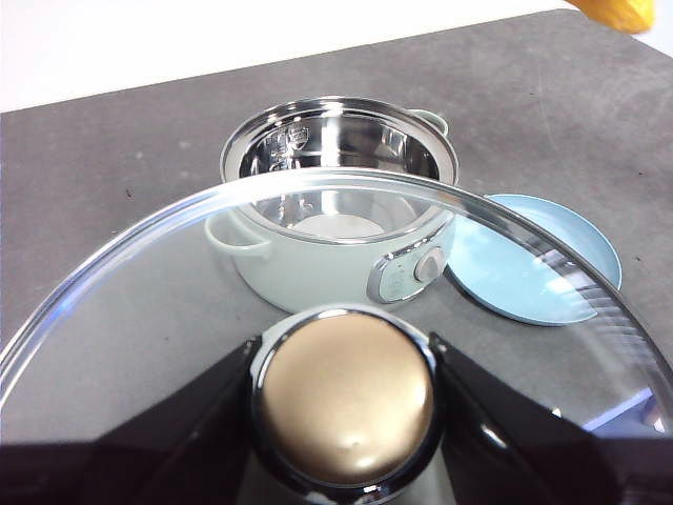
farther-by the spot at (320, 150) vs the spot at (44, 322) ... 414mm.
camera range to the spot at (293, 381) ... 102mm.
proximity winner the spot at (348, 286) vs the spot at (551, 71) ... The spot at (348, 286).
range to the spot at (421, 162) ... 527mm.
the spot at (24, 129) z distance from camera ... 727mm.
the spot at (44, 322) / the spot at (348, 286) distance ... 291mm.
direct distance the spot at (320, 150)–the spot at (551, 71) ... 568mm.
